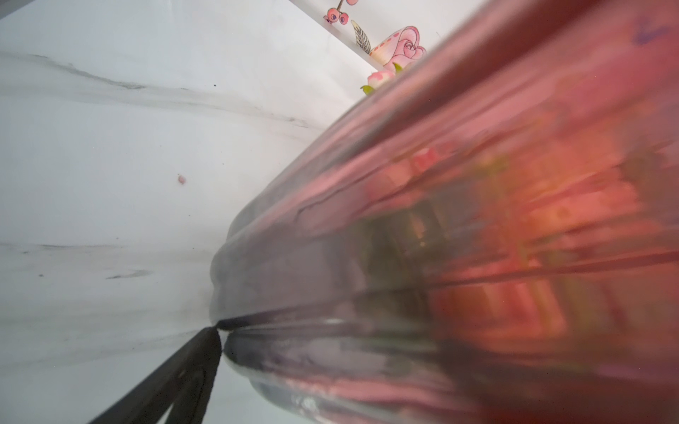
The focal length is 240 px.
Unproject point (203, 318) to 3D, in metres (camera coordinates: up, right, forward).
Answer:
(-0.056, -0.071, 0.127)

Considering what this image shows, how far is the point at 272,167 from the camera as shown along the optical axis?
0.172 metres

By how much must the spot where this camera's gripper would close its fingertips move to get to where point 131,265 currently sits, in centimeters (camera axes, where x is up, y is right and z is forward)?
(2.2, -10.4, 2.5)

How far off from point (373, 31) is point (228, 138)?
0.221m

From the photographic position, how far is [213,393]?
11.9cm

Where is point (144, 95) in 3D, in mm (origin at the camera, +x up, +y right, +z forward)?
(64, -119, 147)

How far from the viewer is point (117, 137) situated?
0.134 metres

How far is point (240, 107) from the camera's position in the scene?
17.5cm

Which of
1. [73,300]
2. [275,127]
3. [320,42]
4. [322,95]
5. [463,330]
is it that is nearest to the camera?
[463,330]

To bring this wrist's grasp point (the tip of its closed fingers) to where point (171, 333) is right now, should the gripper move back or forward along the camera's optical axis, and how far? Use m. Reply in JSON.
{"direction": "forward", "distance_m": 0.024}

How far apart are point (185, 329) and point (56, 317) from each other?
5.0 cm

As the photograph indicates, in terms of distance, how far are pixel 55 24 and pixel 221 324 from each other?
0.615 feet

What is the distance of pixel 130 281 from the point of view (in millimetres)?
118

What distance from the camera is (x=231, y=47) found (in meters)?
0.188

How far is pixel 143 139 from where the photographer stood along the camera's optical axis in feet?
0.458

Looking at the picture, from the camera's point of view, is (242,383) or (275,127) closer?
(242,383)

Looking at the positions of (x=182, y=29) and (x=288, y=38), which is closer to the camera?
(x=182, y=29)

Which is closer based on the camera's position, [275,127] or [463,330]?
[463,330]

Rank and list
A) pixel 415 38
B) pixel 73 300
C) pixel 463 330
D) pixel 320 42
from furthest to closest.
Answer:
pixel 415 38 > pixel 320 42 > pixel 73 300 > pixel 463 330

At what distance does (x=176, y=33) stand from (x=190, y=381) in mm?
204

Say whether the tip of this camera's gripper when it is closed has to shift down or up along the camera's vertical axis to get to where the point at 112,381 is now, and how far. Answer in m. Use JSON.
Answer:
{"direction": "down", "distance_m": 0.022}

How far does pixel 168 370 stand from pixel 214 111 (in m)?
0.147

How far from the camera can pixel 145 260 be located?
4.85 inches

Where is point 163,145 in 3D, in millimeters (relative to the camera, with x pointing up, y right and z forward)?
(35, -104, 144)

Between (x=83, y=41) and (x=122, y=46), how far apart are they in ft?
0.057

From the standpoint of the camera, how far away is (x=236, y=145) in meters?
0.164

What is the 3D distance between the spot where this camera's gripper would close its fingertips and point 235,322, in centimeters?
5.1
